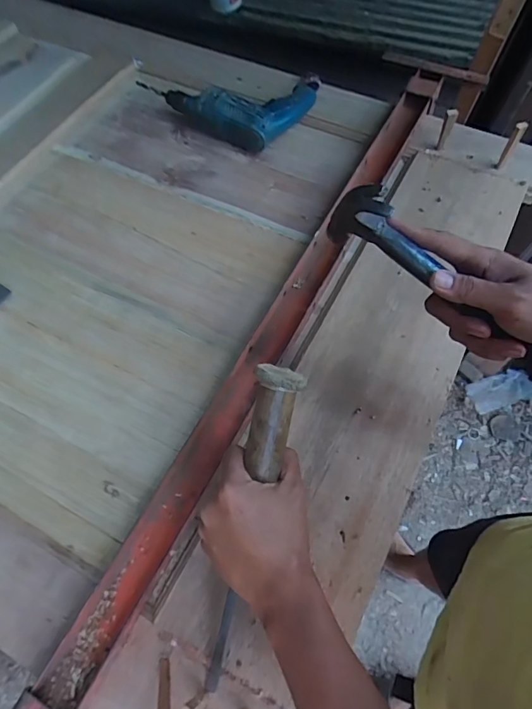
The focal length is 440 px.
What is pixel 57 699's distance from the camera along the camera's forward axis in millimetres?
421

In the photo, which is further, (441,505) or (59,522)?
(441,505)

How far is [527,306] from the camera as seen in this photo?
34.5 cm

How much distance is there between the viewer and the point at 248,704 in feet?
1.384

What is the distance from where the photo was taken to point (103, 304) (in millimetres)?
644

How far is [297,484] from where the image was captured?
1.280 feet

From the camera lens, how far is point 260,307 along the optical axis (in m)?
0.639

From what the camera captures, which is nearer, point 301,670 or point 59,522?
point 301,670

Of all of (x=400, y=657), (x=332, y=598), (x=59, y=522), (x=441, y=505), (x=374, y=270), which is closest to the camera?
(x=332, y=598)

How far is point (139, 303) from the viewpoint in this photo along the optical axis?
2.106 ft

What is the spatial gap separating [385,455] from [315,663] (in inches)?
10.07

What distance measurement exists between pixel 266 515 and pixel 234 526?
28mm

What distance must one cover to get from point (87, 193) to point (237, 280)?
32.1 cm

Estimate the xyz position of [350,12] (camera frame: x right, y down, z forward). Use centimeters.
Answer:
(42.3, -171.2, 220.7)

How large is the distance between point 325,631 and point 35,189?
31.34 inches

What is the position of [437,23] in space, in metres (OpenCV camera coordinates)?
(0.850, -1.642, 2.181)

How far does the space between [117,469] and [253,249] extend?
0.371m

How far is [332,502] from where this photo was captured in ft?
1.659

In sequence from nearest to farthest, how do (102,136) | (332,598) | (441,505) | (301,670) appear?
1. (301,670)
2. (332,598)
3. (102,136)
4. (441,505)

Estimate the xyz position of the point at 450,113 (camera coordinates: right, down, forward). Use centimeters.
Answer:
(29.1, -38.0, 69.4)

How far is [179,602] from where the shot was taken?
0.463m

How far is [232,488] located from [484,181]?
2.170ft
